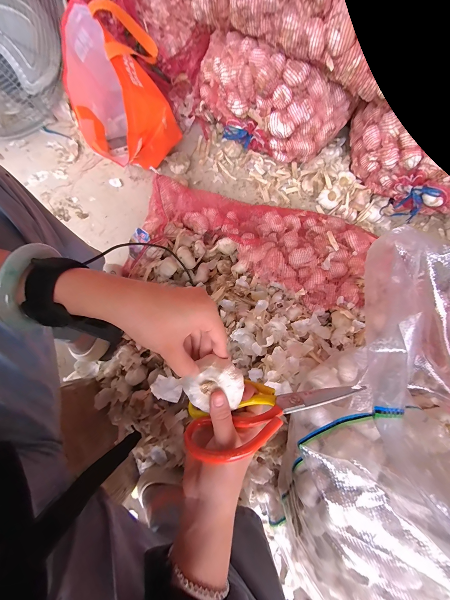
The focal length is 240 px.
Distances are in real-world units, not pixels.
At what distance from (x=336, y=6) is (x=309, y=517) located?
31.43 inches

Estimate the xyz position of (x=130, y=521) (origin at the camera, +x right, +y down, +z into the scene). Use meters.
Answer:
(-0.135, 0.317, 0.338)

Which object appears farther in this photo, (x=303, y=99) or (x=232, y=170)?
(x=232, y=170)

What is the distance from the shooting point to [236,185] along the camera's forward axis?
70.3 centimetres

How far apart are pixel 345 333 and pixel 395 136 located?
1.465ft

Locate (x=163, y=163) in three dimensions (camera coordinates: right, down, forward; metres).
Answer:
(-0.186, -0.411, 0.714)

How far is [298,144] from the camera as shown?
23.16 inches

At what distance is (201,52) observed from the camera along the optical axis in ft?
2.07

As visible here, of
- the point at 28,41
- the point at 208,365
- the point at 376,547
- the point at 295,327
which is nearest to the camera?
the point at 208,365

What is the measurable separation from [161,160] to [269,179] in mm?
321

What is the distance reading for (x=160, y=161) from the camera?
2.245 ft

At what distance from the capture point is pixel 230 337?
0.52m

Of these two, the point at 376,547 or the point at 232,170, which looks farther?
the point at 232,170

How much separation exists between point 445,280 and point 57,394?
0.57 metres

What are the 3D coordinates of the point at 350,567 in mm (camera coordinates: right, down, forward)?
(155, 331, 293)

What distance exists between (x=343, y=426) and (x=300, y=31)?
670mm

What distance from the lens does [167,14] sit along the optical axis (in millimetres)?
624

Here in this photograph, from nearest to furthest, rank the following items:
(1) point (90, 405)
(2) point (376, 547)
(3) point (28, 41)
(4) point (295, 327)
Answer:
1. (2) point (376, 547)
2. (4) point (295, 327)
3. (1) point (90, 405)
4. (3) point (28, 41)

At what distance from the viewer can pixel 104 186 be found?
0.71 metres

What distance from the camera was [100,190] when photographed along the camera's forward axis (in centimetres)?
70.3

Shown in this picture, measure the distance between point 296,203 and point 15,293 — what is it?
68.6cm

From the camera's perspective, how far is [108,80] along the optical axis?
2.071 feet

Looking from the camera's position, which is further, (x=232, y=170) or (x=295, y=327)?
(x=232, y=170)
